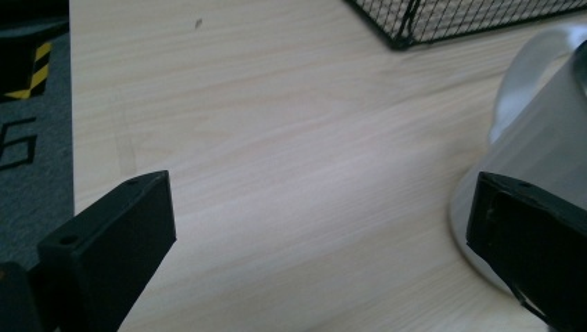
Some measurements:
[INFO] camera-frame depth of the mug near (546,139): 12 cm
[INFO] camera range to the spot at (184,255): 16 cm
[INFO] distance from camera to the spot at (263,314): 14 cm
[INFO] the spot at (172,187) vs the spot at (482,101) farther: the spot at (482,101)
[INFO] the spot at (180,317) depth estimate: 14 cm
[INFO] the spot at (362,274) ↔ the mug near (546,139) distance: 10 cm
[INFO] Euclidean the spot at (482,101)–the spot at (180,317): 26 cm
